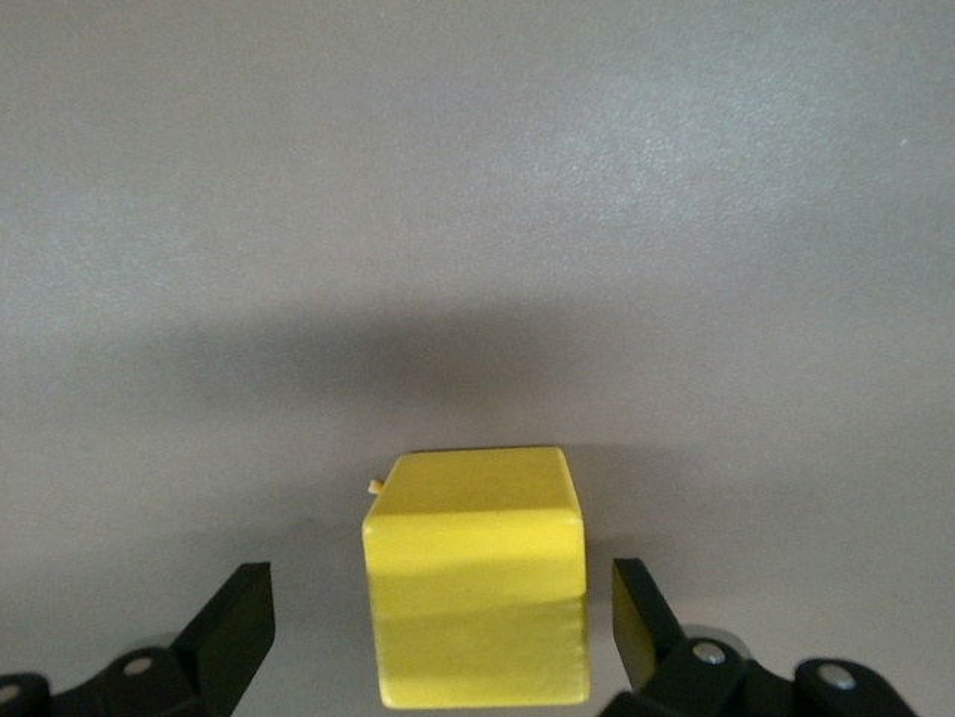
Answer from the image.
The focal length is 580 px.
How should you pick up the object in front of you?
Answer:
I should line up my fingers with its two opposite sides and close them gently until the grip is firm.
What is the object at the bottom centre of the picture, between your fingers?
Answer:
It is a yellow block.
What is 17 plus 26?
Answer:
It's 43.
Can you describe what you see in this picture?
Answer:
A yellow block sits on a plain grey surface between the two black fingers of my gripper.
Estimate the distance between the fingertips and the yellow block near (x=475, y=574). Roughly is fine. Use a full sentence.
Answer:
Measured at the fingertips, my distance to the yellow block near (x=475, y=574) is 44 millimeters.
